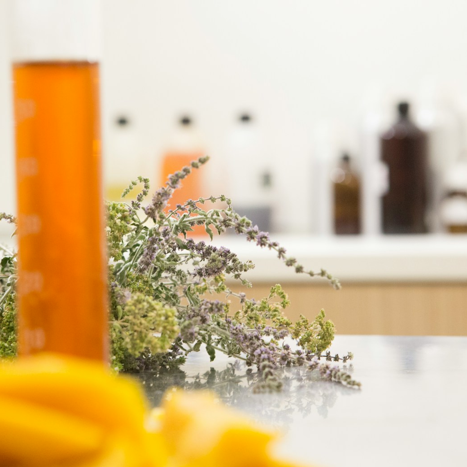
Estimate the camera's range to the dark brown bottle at (404, 176). (in centimeters) Roughly is fine.
~194 cm.
Looking at this photo, what's the depth of the herb sprig? (in centimeters) Roughly is fine.
~105 cm.
Please determine whether pixel (31, 252) is closer to the camera than the blurred white bottle at (439, 143). True or false?
True.
